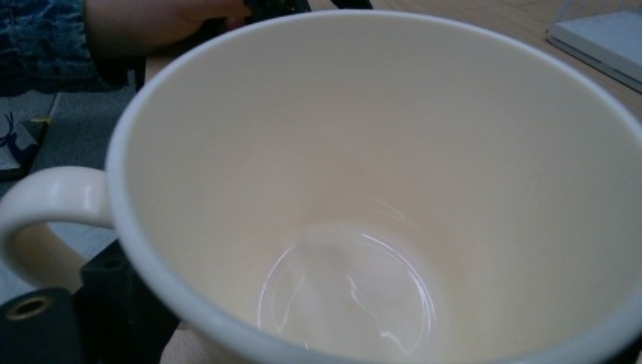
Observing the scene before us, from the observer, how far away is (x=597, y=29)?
0.839 feet

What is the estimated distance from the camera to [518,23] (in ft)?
0.969

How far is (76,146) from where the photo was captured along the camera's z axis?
0.896 m

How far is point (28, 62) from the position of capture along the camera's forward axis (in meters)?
0.209

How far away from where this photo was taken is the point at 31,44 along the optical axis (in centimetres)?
20.5

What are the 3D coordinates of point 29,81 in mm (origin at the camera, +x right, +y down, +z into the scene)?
(-194, -67, 218)

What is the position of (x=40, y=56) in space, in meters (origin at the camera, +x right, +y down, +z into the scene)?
(-0.179, -0.080, 0.209)

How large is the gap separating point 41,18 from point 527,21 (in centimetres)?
37.5

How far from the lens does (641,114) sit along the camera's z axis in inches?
7.96

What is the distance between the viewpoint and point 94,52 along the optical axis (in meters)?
0.221

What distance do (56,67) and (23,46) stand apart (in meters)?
0.018

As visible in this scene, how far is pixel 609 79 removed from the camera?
0.231 meters

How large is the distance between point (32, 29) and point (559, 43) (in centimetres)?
37.6
